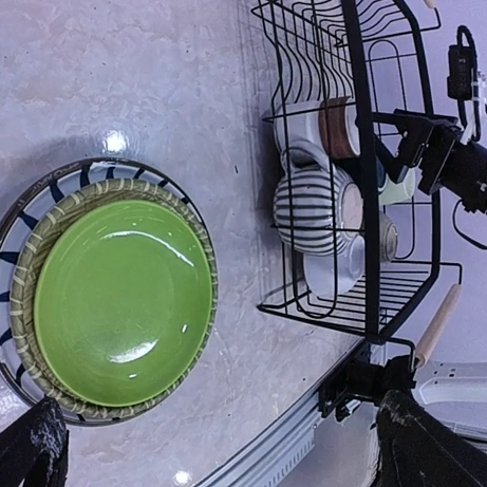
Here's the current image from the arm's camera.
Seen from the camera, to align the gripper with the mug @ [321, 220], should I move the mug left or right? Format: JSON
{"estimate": "left"}
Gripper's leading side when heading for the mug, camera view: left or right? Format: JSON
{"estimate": "right"}
